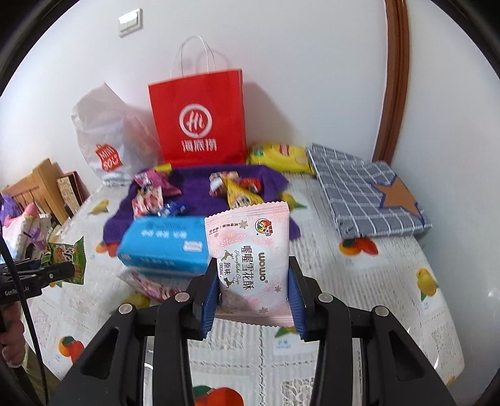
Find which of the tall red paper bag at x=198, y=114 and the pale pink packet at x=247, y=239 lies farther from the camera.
tall red paper bag
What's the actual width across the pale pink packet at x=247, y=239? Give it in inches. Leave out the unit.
1.5
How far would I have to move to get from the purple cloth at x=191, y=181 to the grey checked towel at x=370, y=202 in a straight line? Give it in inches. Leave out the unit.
17.3
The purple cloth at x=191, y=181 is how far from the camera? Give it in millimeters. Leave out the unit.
478
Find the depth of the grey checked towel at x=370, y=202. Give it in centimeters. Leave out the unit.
37.6
